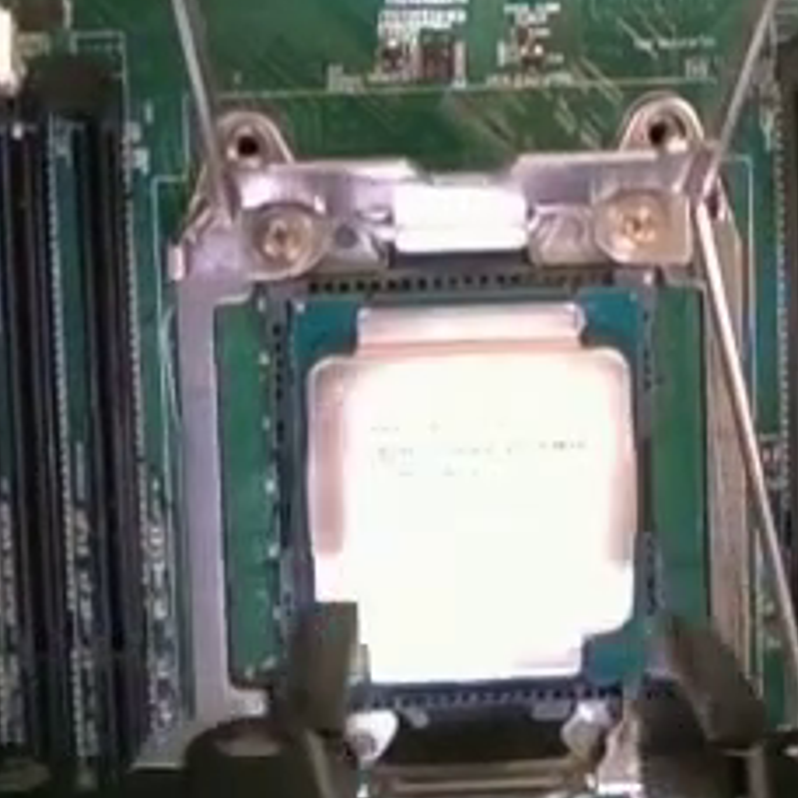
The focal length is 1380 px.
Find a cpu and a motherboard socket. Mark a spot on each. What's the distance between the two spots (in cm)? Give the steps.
Cpu: pixel (474, 481), depth ≈ 18.1 cm
Motherboard socket: pixel (208, 467), depth ≈ 18.7 cm
Difference across the image ≈ 3.6 cm
Depth difference = 18.7 − 18.1 = 0.6 cm
Distance = √(difference across the image² + depth difference²) = √(3.6² + 0.6²) = 3.6 cm
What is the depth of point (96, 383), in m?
0.186
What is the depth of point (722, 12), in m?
0.186
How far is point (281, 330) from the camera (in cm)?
18.4
